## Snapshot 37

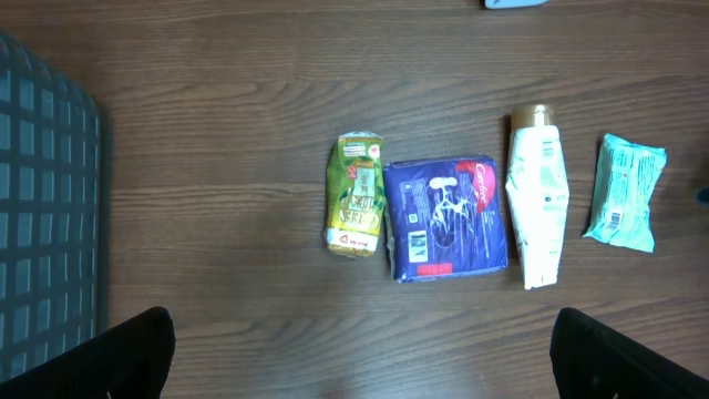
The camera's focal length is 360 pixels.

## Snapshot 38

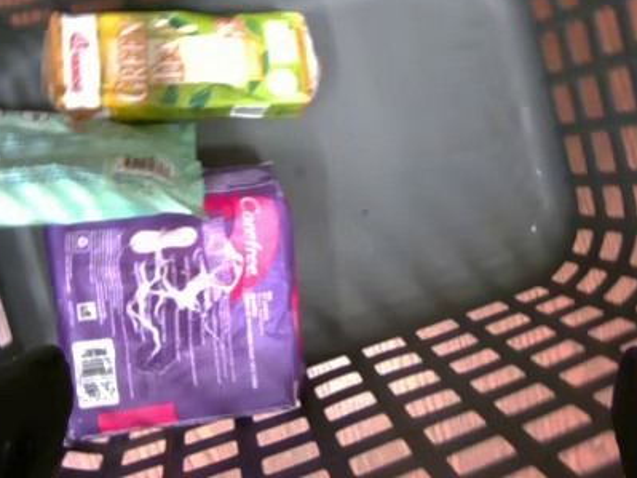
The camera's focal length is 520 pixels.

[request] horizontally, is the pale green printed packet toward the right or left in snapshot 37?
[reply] right
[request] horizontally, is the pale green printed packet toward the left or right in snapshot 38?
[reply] left
